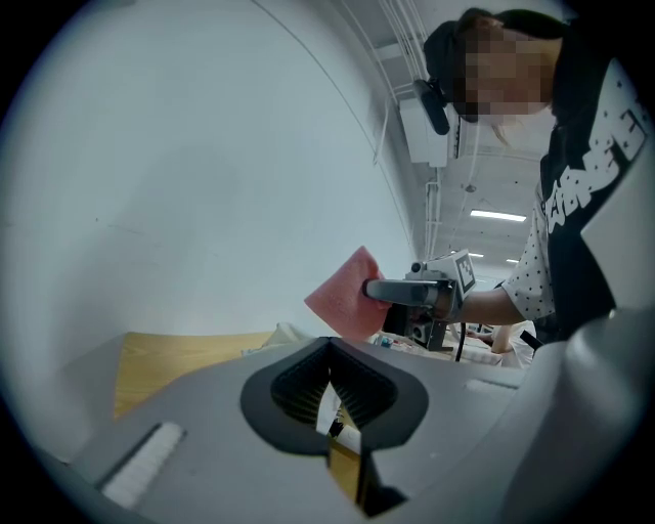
the spot at (238,167) camera range (metres):
0.40
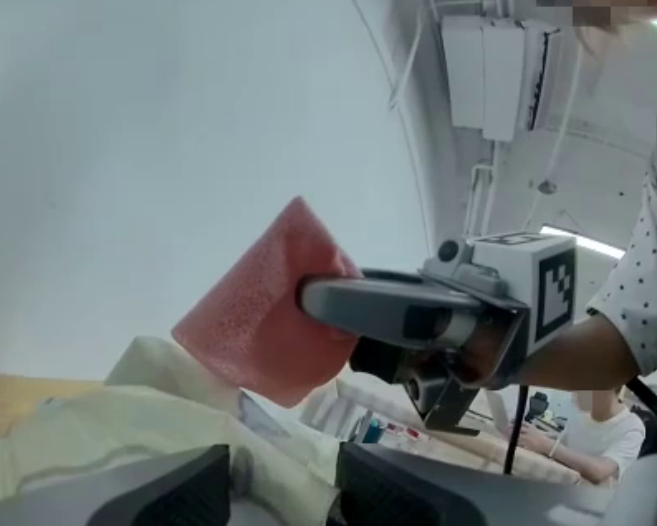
the cloth at (262,315) camera range (metres):
0.14
